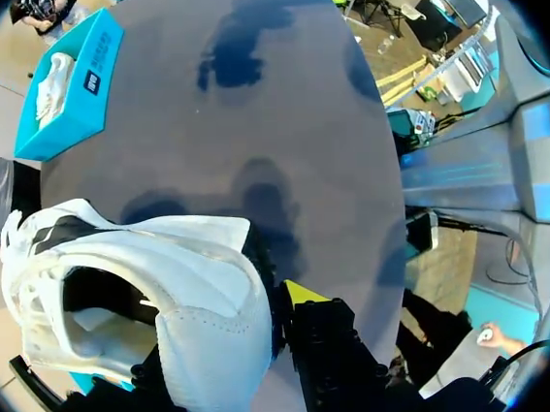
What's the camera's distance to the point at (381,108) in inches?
14.9 inches
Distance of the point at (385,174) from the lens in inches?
15.0 inches
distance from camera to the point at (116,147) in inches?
13.1 inches
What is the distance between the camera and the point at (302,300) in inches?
3.4 inches
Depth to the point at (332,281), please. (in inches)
14.8 inches
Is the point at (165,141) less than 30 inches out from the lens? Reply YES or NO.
YES
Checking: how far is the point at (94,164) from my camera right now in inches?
12.9 inches
